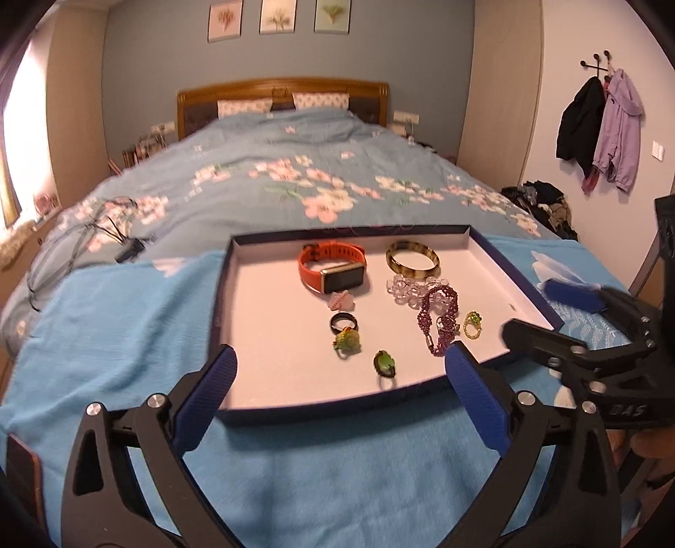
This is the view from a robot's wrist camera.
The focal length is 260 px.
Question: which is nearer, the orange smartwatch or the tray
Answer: the tray

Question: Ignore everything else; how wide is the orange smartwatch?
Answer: It measures about 6.1 centimetres.

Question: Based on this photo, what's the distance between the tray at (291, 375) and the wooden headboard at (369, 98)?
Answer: It's about 222.5 centimetres.

